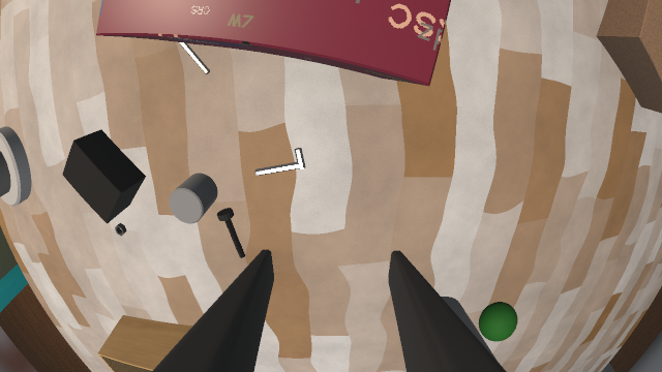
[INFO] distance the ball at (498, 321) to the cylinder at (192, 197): 267 mm
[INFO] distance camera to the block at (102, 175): 155 mm
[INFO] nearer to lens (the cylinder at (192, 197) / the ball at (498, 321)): the cylinder
